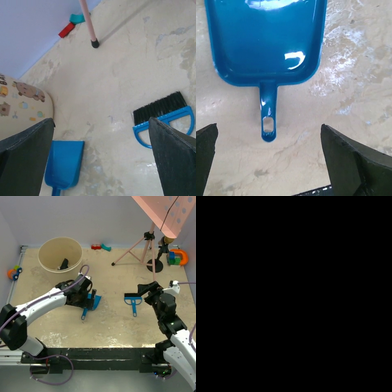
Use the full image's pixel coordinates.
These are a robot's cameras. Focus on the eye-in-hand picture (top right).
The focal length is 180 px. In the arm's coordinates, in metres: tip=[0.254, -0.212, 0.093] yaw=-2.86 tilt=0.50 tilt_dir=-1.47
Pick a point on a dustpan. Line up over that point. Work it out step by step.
Dustpan: at (265, 40)
Spot straight below the gripper: (265, 100)
Gap right in the picture ≈ 0.002 m
Gap up in the picture ≈ 0.067 m
Picture right, in the arm's axes = (cos(yaw), sin(yaw)) = (cos(-2.86), sin(-2.86)) = (-0.961, -0.278)
Picture up, in the arm's axes = (-sin(yaw), cos(yaw)) = (0.278, -0.961)
Move = gap right × picture right + gap up × picture up = 0.002 × (-0.961, -0.278) + 0.067 × (0.278, -0.961) = (0.017, -0.065) m
Goal = tip + move = (0.254, -0.212) + (0.017, -0.065) = (0.271, -0.277) m
Length of the move = √(0.017² + (-0.065)²) = 0.067 m
Lined up already (within 0.02 m)? 0.067 ≥ 0.02, so no
